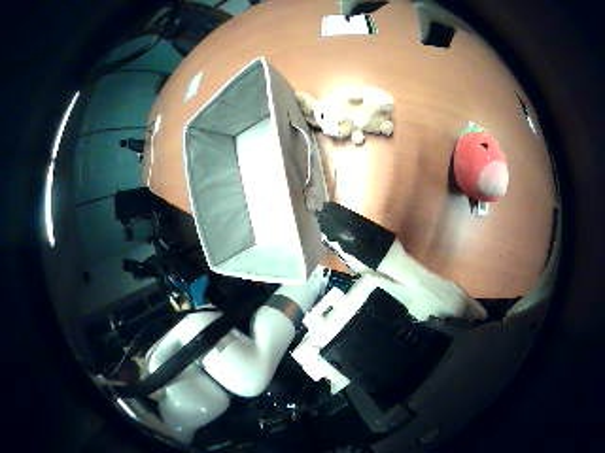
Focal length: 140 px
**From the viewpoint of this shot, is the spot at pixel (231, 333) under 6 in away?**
no

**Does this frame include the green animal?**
no

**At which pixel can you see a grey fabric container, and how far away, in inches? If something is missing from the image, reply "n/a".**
(248, 174), 14.3 in

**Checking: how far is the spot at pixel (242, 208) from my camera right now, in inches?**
~14.8 in

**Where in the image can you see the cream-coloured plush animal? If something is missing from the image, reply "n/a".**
(350, 114)

